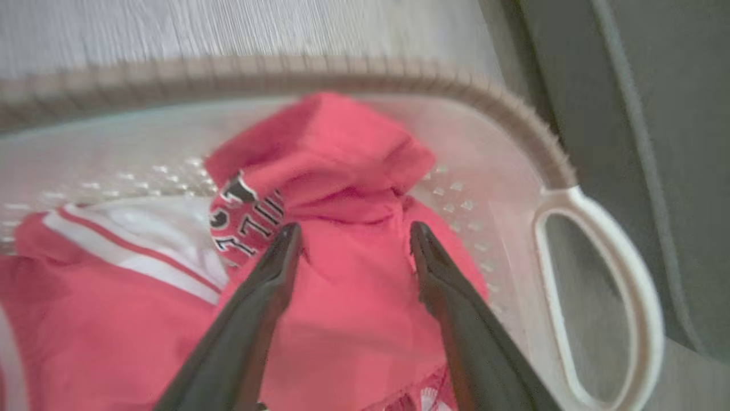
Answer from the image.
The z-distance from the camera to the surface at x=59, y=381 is 9.9 cm.
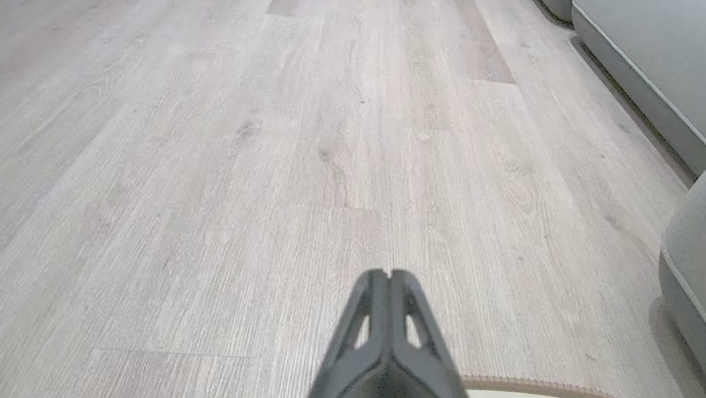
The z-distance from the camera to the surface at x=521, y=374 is 60.7 cm.
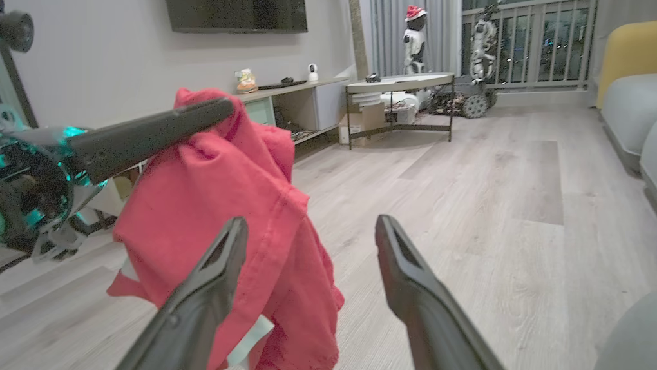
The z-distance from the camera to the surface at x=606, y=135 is 212.8 cm.
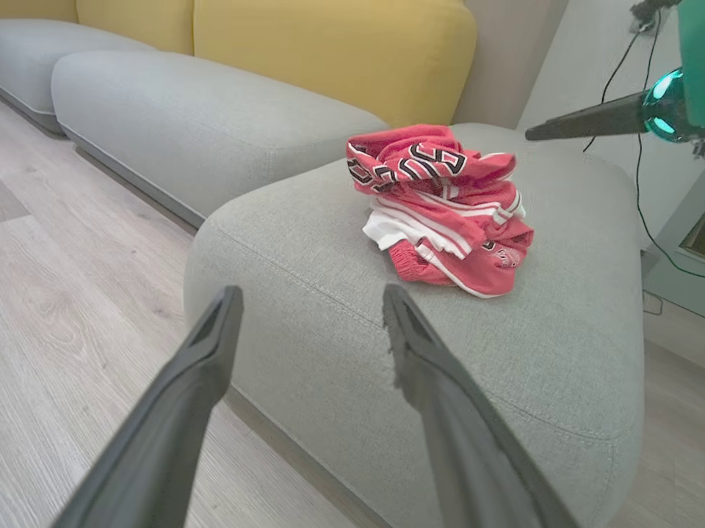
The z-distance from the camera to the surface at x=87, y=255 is 84.0 cm.
